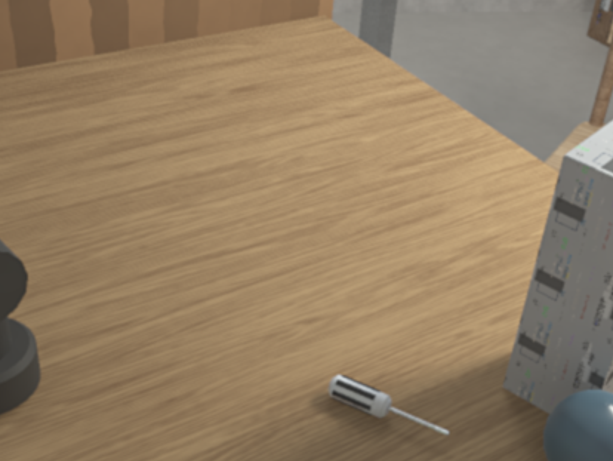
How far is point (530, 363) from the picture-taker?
0.660m

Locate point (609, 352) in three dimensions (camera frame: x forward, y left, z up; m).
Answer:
(0.610, -0.200, -0.080)

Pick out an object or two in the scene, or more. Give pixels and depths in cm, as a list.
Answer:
- box (603, 263): 58.6 cm
- screwdriver (369, 399): 64.8 cm
- ball (594, 440): 57.1 cm

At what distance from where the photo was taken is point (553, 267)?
0.614 m

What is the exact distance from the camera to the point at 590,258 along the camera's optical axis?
1.942 feet

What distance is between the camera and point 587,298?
1.986 feet

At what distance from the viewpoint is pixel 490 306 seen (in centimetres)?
76.7

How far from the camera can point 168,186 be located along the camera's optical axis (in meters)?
0.883

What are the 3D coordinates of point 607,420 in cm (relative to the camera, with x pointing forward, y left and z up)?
(57.5, -18.9, -11.8)

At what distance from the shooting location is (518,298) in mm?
778

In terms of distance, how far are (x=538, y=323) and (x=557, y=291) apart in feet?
0.109

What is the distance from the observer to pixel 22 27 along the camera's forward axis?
40.70 inches
